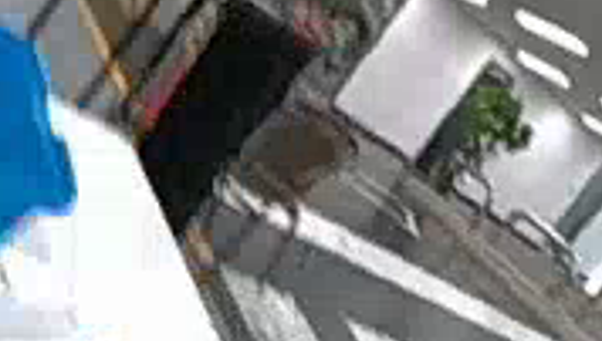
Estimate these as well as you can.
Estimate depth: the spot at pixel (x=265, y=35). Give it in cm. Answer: approx. 219.0 cm
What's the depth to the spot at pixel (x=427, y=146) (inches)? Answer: approx. 262.6 in
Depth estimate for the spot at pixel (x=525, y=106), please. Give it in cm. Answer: approx. 652.8 cm
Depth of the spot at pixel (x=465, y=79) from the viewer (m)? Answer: approx. 6.643 m
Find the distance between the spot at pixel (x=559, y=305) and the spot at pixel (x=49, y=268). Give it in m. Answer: approx. 6.381 m
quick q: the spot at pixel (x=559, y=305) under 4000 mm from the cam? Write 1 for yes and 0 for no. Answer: 0
